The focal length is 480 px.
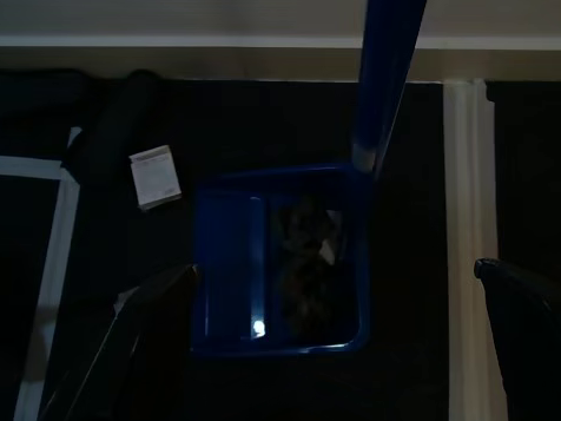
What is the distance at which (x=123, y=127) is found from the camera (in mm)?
697

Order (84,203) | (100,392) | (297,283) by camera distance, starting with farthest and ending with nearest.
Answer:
(84,203) → (297,283) → (100,392)

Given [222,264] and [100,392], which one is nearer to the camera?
[100,392]

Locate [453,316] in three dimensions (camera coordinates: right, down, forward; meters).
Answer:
(0.225, 0.139, 0.616)

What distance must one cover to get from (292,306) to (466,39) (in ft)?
1.371

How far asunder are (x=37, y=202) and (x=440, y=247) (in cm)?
59.6

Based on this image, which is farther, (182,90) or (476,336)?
(182,90)

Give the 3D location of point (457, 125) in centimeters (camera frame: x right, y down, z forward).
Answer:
(25.7, -12.3, 67.5)

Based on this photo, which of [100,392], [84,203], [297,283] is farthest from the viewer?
[84,203]

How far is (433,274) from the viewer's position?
63.7 centimetres

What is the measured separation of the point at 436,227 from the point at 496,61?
9.54 inches

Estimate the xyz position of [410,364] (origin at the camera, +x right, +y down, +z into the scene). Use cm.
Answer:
(16.6, 19.7, 60.6)

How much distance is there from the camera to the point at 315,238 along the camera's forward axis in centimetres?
61.6

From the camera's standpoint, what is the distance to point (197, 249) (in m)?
0.669

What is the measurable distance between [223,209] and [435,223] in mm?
299

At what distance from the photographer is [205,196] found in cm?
68.3

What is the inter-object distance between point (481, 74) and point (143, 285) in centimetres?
68.5

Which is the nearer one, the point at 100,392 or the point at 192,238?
the point at 100,392

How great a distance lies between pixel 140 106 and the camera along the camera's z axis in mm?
700

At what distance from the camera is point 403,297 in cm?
63.1

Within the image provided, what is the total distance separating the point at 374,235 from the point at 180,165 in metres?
0.300

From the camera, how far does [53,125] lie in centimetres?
74.8

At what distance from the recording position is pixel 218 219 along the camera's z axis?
0.674m
